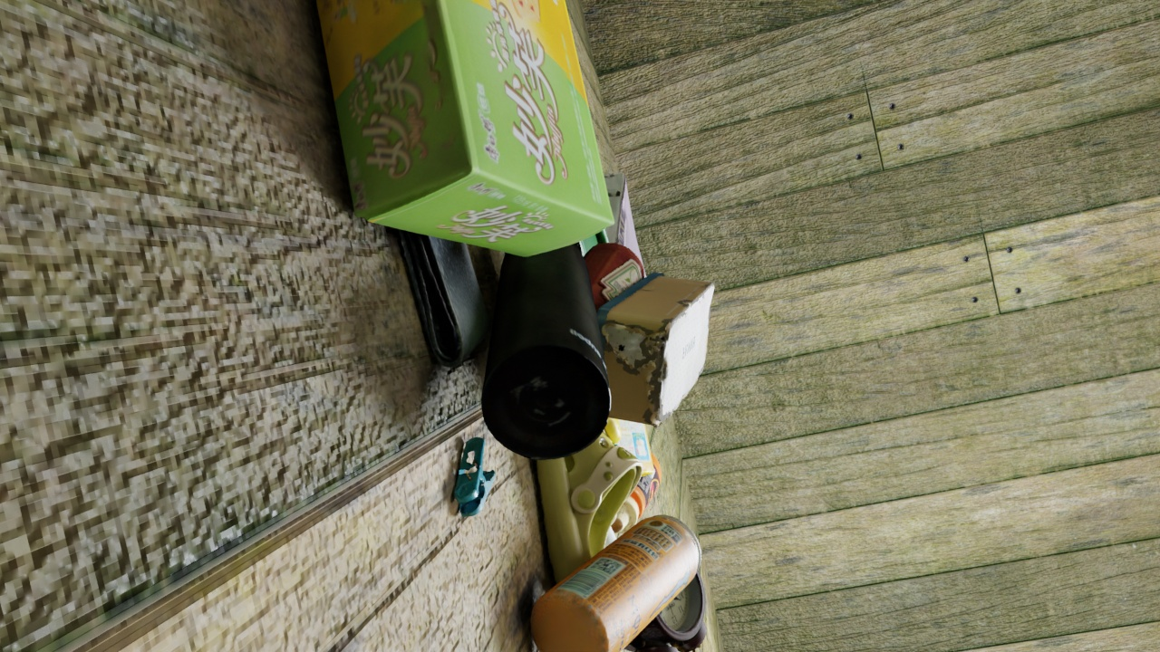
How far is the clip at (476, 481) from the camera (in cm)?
46.0
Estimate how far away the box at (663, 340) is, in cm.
66.1
